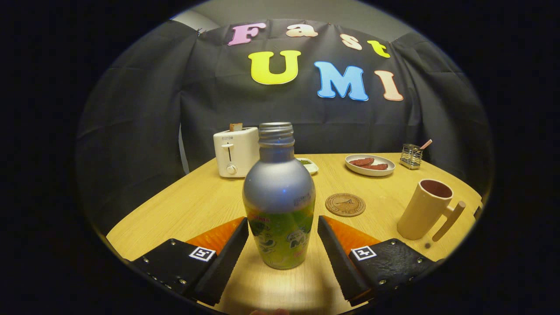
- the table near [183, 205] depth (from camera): 28 cm.
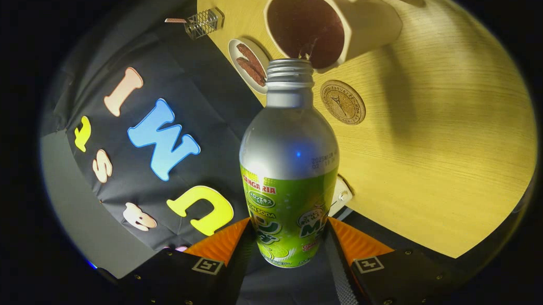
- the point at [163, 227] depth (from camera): 76 cm.
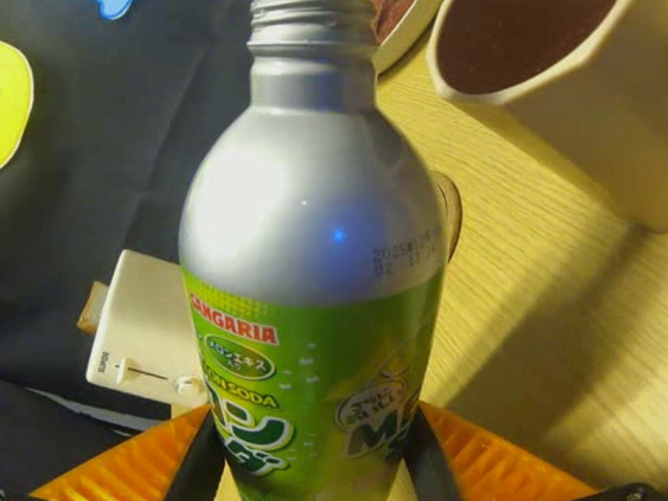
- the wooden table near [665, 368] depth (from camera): 13 cm.
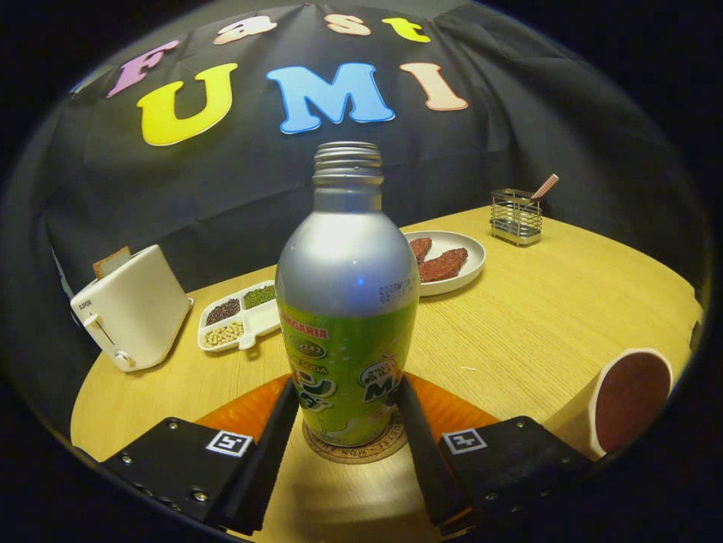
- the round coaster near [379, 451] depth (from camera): 12 cm.
